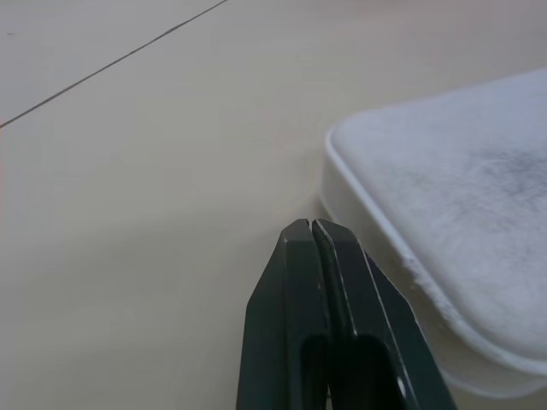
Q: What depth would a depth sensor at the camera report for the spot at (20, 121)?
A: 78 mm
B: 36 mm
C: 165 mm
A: C: 165 mm
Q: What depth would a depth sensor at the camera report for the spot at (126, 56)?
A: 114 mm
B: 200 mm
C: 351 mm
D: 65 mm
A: B: 200 mm
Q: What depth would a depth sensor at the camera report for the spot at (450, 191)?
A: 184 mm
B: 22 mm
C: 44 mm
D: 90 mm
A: D: 90 mm
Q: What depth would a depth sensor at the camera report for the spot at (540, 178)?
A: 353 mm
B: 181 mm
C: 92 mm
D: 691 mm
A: C: 92 mm
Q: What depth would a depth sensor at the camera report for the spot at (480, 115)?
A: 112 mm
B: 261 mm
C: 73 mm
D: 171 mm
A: A: 112 mm
